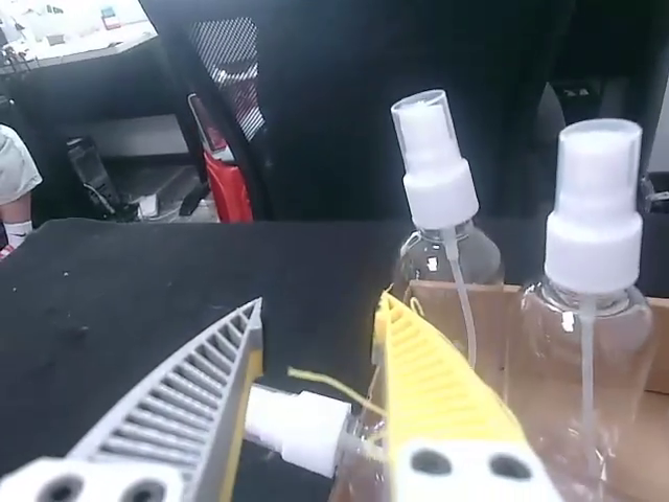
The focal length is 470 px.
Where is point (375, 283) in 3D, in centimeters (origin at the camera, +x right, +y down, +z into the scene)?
(3.7, 2.7, 32.4)

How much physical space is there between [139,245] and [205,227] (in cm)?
6.1

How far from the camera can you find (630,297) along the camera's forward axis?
0.129 metres

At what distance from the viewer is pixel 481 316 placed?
0.598ft

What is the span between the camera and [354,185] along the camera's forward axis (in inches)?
20.95

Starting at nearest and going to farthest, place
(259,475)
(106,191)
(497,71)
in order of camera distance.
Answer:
(259,475), (497,71), (106,191)

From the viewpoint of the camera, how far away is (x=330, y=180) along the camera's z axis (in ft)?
1.778

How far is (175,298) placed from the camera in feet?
1.163

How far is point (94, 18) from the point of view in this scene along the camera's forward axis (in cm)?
175.4

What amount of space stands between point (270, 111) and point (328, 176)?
9.5 centimetres

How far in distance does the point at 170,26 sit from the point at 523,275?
439mm

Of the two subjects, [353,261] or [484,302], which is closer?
[484,302]

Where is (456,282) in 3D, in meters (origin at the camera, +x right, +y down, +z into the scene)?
(0.048, 0.014, 0.170)

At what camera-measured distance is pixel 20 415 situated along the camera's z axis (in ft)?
0.941

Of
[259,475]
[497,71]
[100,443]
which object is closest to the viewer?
[100,443]

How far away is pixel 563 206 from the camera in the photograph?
122mm

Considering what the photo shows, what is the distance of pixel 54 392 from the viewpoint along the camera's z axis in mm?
297

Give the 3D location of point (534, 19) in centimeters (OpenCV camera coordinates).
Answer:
(17.9, -18.9, 40.1)

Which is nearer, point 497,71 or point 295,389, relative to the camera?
point 295,389

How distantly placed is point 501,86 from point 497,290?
32.1cm

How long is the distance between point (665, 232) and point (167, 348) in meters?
0.333

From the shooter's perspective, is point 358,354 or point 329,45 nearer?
point 358,354

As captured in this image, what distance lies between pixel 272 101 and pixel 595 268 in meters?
0.438
